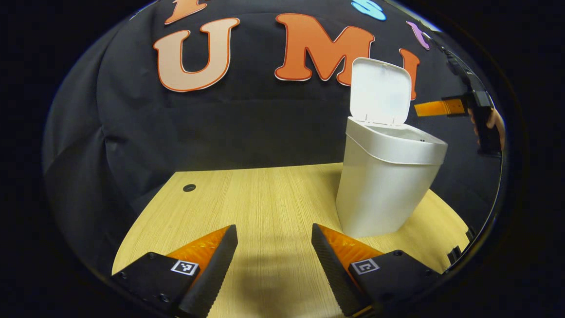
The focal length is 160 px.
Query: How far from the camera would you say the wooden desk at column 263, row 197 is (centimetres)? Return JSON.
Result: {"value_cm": 45.3}
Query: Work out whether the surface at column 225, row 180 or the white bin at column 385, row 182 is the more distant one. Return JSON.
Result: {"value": "surface at column 225, row 180"}
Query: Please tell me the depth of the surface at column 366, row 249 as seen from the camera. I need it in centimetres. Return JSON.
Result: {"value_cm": 8.6}
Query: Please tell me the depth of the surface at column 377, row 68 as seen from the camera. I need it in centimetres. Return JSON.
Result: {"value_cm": 27.3}
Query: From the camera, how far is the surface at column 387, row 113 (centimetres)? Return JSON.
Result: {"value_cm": 33.6}
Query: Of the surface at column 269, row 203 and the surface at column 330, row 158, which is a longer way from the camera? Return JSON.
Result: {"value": "surface at column 330, row 158"}
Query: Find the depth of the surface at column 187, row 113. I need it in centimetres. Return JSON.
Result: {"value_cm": 40.8}
